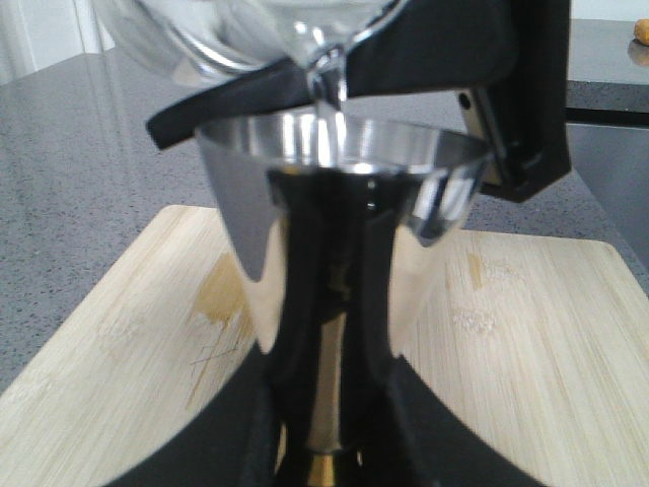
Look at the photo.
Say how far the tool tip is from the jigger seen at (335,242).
6.3 centimeters
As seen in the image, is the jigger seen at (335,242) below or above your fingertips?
above
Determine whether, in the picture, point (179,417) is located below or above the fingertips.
below
